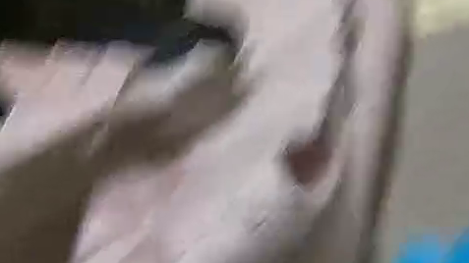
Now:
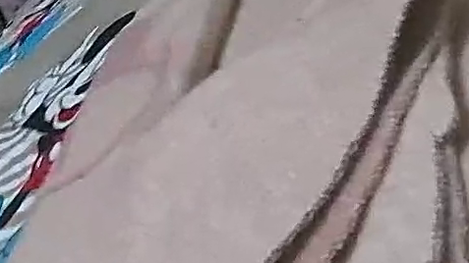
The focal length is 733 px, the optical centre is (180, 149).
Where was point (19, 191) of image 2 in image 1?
out of view
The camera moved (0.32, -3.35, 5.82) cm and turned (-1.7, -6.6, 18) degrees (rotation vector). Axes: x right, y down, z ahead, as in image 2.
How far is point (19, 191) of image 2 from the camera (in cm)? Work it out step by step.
In image 1: out of view, so can't triangulate
Depth ≈ 45.5 cm
